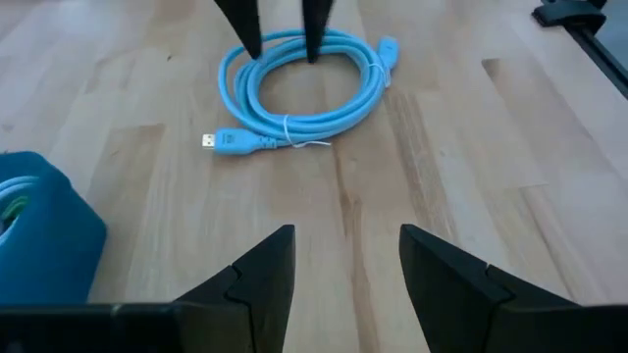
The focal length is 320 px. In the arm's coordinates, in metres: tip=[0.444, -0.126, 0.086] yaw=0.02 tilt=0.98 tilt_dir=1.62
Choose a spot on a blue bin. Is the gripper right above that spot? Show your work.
Blue bin: at (53, 239)
Spot straight below the gripper: (343, 303)
Error right in the image ≈ -0.152 m
Error up in the image ≈ 0.023 m
Image right, in the arm's axes = (cos(yaw), sin(yaw)) = (cos(0.02), sin(0.02)) = (1.000, 0.020)
Image up, in the arm's axes = (-sin(yaw), cos(yaw)) = (-0.020, 1.000)
Move = error right · image right + error up · image up = -0.152 · (1.000, 0.020) + 0.023 · (-0.020, 1.000) = (-0.152, 0.020) m
Target = tip + move = (0.444, -0.126) + (-0.152, 0.020) = (0.292, -0.106) m
Length of the move = √((-0.152)² + 0.020²) = 0.153 m
Lined up (within 0.02 m)? 0.153 ≥ 0.02, so no
